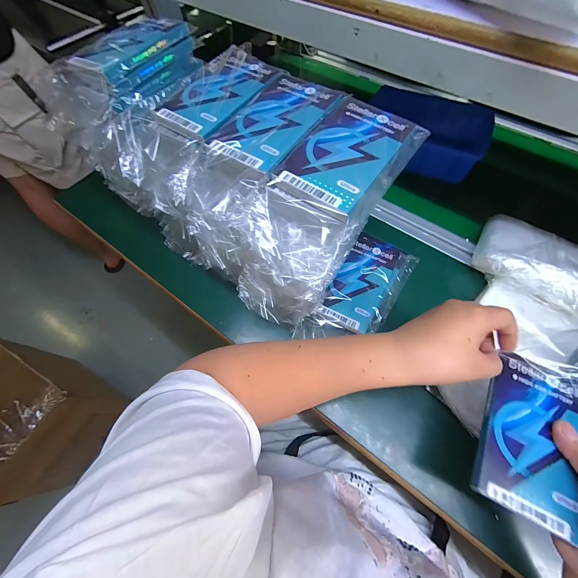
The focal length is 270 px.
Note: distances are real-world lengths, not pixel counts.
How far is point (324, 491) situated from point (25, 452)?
2.788 ft

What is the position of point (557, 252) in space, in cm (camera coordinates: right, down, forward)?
(35.0, -4.7, 35.2)

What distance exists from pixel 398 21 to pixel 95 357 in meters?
1.370

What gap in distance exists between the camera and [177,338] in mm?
1099

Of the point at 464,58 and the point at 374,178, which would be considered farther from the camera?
the point at 464,58

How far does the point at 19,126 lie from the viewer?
650mm

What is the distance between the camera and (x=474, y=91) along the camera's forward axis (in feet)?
0.914

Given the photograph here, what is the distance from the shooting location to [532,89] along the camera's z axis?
255mm

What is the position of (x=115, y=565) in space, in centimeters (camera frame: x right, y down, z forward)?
(-6.4, 10.3, 10.0)

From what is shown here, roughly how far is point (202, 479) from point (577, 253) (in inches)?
19.67

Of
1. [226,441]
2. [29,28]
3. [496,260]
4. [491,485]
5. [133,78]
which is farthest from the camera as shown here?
[29,28]

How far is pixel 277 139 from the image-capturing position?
0.256 m

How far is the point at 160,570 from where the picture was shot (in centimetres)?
10.4

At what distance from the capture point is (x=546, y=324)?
13.51 inches

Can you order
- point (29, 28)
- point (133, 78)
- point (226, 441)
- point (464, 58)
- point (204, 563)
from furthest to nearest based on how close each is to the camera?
point (29, 28), point (133, 78), point (464, 58), point (226, 441), point (204, 563)

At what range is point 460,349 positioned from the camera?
0.743ft

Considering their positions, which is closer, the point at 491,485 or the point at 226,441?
the point at 226,441

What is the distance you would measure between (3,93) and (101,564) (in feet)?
3.002

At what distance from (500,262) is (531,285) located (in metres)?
0.049

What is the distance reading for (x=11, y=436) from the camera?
2.744 feet

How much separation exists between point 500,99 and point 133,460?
1.412ft

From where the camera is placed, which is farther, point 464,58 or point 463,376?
point 464,58

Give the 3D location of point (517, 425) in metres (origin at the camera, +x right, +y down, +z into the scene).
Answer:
(0.205, 0.122, 0.242)
